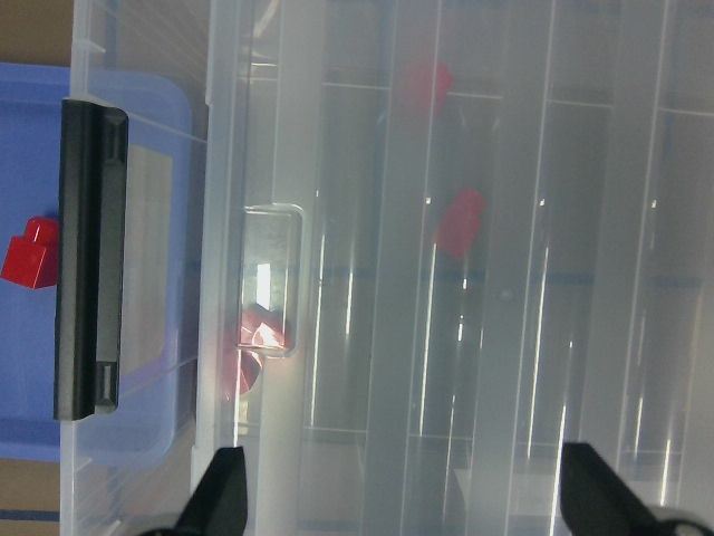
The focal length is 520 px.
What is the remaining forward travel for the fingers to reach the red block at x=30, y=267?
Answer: 27.6 centimetres.
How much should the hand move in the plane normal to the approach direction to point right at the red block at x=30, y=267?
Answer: 29.1 centimetres left / 2.8 centimetres up.
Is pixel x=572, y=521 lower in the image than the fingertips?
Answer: Yes.
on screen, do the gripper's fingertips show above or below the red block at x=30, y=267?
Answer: Below.
